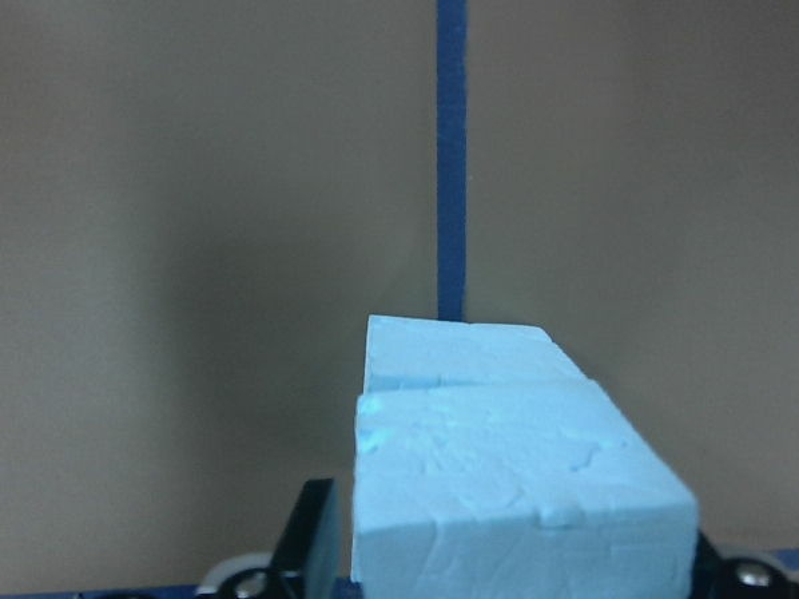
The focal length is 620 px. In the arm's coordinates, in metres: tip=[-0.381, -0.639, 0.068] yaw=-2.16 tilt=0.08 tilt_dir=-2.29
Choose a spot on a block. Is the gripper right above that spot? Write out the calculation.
Block: pixel (410, 352)
Going straight down, the gripper lands at: (452, 413)
Error right in the picture ~ -0.015 m
Error up in the picture ~ 0.032 m
Picture right, in the arm's axes = (cos(yaw), sin(yaw)) = (cos(-2.16), sin(-2.16)) = (-0.556, -0.831)
Picture up, in the arm's axes = (-sin(yaw), cos(yaw)) = (0.831, -0.556)
Move = error right * picture right + error up * picture up = -0.015 * (-0.556, -0.831) + 0.032 * (0.831, -0.556) = (0.035, -0.005) m
Target = tip + move = (-0.381, -0.639) + (0.035, -0.005) = (-0.346, -0.644) m
Distance to move = sqrt(0.035**2 + (-0.005)**2) = 0.035 m
Lined up (within 0.02 m)? 0.035 >= 0.02, so no
